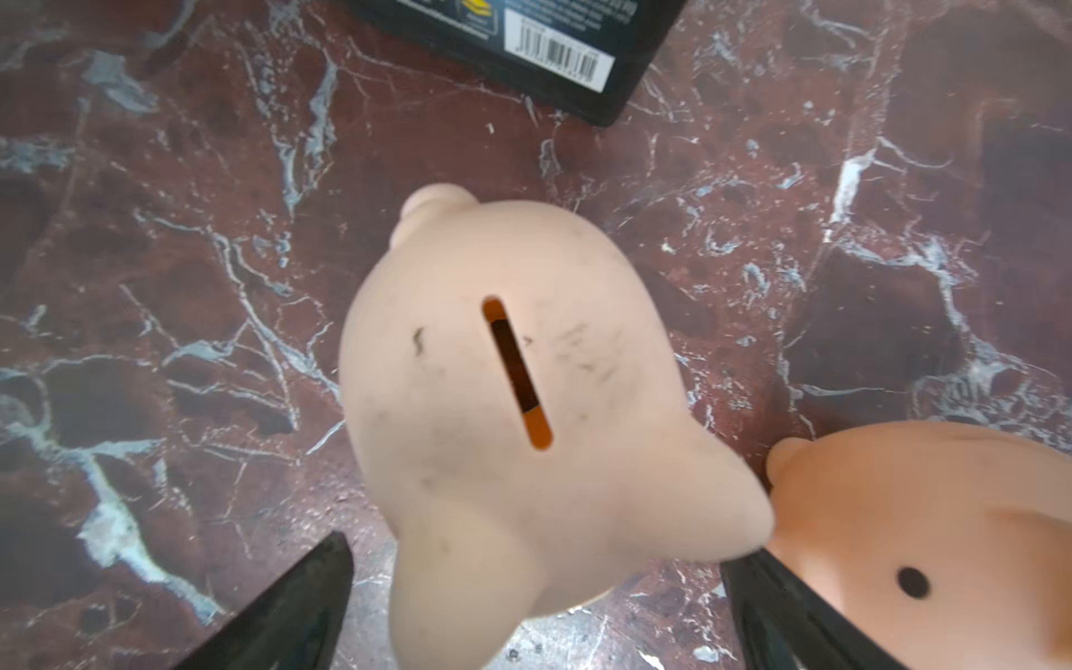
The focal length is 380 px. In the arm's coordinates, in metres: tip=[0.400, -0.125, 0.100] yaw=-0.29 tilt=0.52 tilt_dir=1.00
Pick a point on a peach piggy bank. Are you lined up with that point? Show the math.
Peach piggy bank: at (928, 551)
Where the gripper would land: (507, 454)
Error right in the picture ≈ 0.116 m
Error up in the picture ≈ -0.009 m
Picture right, in the arm's axes = (cos(yaw), sin(yaw)) = (cos(-0.29), sin(-0.29)) = (0.958, -0.286)
Picture up, in the arm's axes = (-sin(yaw), cos(yaw)) = (0.286, 0.958)
Move = error right × picture right + error up × picture up = 0.116 × (0.958, -0.286) + (-0.009) × (0.286, 0.958) = (0.109, -0.042) m
New position = tip + move = (0.400, -0.125) + (0.109, -0.042) = (0.509, -0.167) m
Length of the move = √(0.109² + (-0.042)²) = 0.117 m
Lined up (within 0.02 m)? 0.117 ≥ 0.02, so no
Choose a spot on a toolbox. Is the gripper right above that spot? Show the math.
Toolbox: at (551, 52)
Where the gripper would land: (507, 454)
Error right in the picture ≈ 0.014 m
Error up in the picture ≈ 0.151 m
Picture right, in the arm's axes = (cos(yaw), sin(yaw)) = (cos(-0.29), sin(-0.29)) = (0.958, -0.286)
Picture up, in the arm's axes = (-sin(yaw), cos(yaw)) = (0.286, 0.958)
Move = error right × picture right + error up × picture up = 0.014 × (0.958, -0.286) + 0.151 × (0.286, 0.958) = (0.057, 0.141) m
New position = tip + move = (0.400, -0.125) + (0.057, 0.141) = (0.457, 0.016) m
Length of the move = √(0.057² + 0.141²) = 0.152 m
Lined up (within 0.02 m)? 0.152 ≥ 0.02, so no
